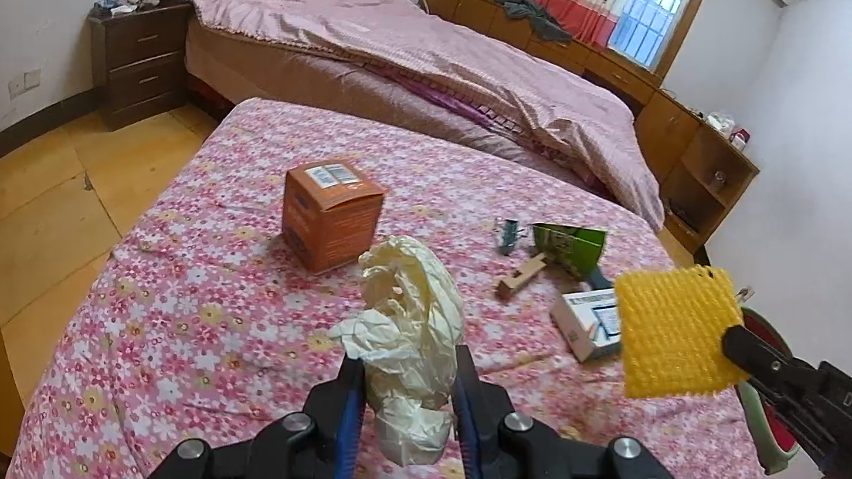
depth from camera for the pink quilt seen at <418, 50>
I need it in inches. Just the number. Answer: 36.1
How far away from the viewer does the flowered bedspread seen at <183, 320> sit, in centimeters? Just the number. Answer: 15.8
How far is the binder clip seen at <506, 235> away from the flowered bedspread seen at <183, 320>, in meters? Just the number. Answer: 0.233
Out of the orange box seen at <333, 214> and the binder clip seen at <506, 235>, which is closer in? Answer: orange box
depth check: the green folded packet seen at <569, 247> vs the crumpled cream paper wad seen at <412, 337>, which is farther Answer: green folded packet
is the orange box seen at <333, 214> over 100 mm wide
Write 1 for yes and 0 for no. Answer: 0
